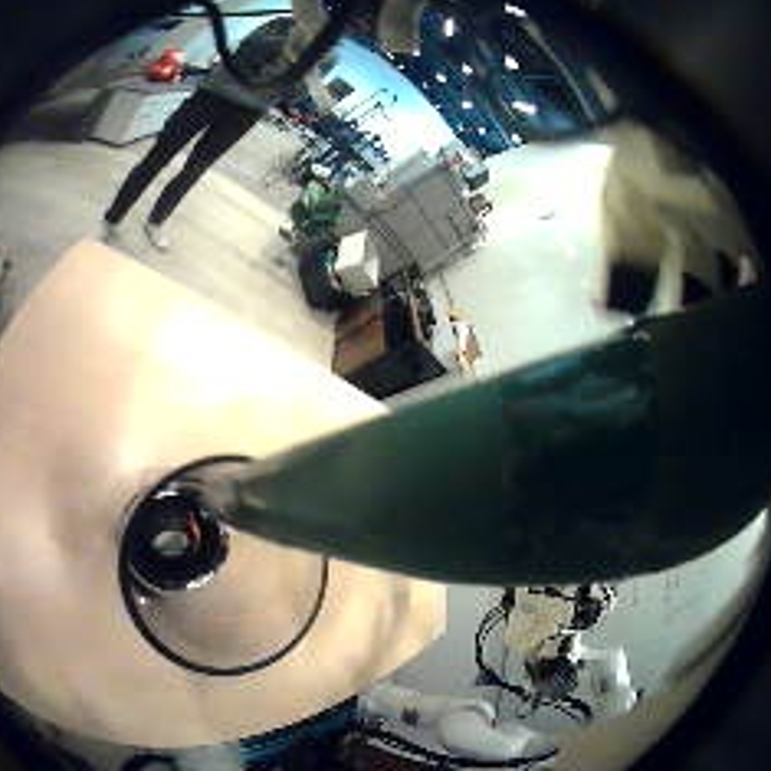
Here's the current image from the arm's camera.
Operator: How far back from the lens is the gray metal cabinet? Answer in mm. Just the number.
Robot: 1537
